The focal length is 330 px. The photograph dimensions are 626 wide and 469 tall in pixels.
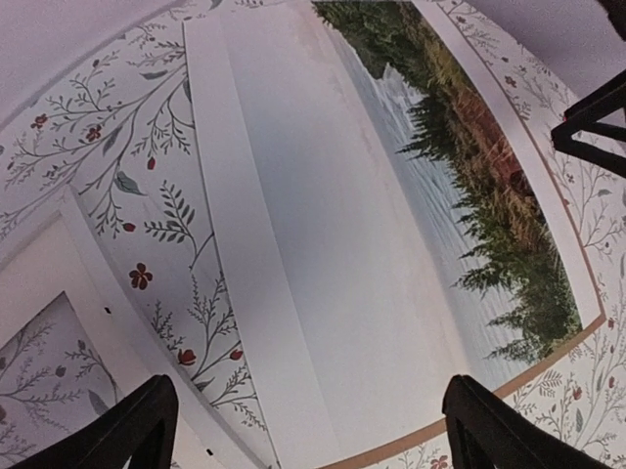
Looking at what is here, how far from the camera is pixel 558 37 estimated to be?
303 mm

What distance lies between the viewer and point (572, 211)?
0.25m

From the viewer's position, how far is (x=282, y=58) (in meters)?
0.27

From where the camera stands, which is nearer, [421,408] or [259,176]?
[421,408]

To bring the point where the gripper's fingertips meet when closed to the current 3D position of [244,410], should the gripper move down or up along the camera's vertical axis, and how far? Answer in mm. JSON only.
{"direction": "down", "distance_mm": 57}

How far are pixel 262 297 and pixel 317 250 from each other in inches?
1.81

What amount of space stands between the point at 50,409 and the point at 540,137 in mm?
482

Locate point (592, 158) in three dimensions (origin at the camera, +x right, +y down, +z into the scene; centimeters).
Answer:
(18.5, -4.7, 16.1)

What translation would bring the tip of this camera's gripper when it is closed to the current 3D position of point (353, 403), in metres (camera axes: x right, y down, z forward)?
(0.026, 0.054, 0.091)

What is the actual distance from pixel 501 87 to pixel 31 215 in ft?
1.46

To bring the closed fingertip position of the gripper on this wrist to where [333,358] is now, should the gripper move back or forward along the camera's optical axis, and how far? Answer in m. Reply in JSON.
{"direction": "forward", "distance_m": 0.099}

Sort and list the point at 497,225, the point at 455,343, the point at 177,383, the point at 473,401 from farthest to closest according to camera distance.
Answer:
the point at 497,225 > the point at 455,343 > the point at 177,383 > the point at 473,401

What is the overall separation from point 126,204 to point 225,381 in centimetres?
13.8

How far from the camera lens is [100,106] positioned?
0.776 feet

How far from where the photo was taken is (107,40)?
0.869 feet

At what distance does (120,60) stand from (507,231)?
37.5cm

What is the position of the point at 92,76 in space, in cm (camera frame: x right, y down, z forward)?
(-20.6, -14.6, 24.7)

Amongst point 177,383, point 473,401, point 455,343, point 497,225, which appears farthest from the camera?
point 497,225

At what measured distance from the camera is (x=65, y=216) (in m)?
0.19

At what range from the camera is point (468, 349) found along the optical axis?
201 millimetres

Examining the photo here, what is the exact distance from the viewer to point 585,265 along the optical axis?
0.23 m

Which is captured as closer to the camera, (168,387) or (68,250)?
(168,387)

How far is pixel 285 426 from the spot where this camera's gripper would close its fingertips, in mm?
107

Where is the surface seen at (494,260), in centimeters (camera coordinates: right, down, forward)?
(13.8, 2.3, 22.4)

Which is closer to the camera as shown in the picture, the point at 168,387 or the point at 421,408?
the point at 168,387

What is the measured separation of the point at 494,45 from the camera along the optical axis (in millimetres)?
317

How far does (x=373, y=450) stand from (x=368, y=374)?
5.2cm
